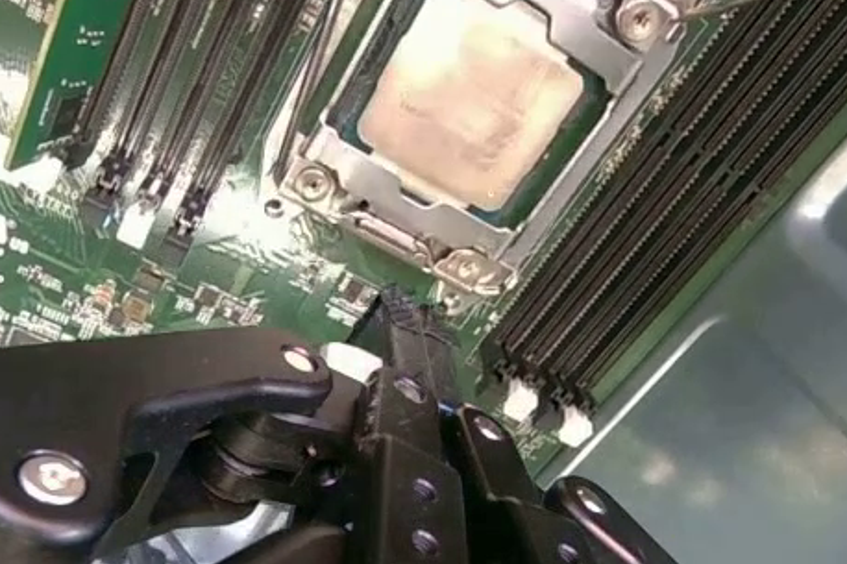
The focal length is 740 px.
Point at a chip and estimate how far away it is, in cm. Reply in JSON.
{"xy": [470, 104], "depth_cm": 17.0}
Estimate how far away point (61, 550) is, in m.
0.066
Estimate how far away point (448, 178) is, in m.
0.180
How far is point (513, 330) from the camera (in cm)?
21.1
